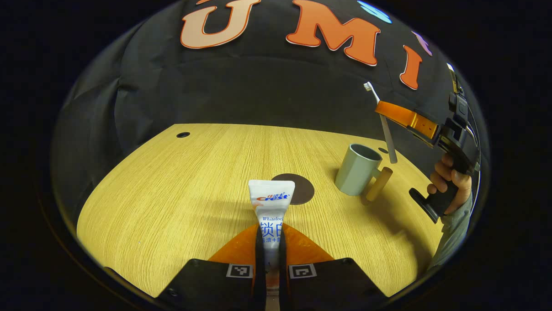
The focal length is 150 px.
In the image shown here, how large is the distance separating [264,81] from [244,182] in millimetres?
432

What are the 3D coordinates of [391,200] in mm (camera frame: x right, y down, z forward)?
(277, 115, 252)

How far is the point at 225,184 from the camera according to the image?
0.839 feet

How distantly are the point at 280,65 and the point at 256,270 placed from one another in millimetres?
601

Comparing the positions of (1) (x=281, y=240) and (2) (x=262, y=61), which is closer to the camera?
(1) (x=281, y=240)

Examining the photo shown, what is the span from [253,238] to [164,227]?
156mm

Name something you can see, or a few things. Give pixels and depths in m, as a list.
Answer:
- cup (358,171): 0.240 m

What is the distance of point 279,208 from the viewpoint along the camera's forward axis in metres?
0.140

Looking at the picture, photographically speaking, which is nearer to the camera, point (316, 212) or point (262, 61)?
point (316, 212)

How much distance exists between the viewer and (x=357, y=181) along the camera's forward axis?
0.249 meters

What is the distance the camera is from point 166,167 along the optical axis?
0.271 metres

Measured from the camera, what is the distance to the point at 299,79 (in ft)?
1.579

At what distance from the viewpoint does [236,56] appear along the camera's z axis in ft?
1.375

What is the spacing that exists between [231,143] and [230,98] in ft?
0.787

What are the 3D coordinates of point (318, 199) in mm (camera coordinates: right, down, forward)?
(79, 90, 248)

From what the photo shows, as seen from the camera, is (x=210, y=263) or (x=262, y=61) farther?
(x=262, y=61)

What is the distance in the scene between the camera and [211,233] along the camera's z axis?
0.160 metres

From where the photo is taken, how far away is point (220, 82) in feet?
1.537
